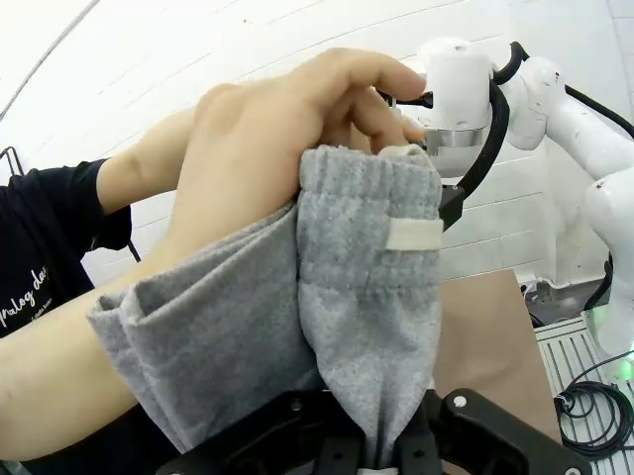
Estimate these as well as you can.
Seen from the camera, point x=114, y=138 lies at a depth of 1.8 m.
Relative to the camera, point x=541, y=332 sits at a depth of 0.7 m.
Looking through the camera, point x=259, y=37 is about 1.4 m away.
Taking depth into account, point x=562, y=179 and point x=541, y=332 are 1.0 m apart.
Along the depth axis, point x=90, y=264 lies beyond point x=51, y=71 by 0.8 m.
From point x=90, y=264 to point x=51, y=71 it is 1.5 m.
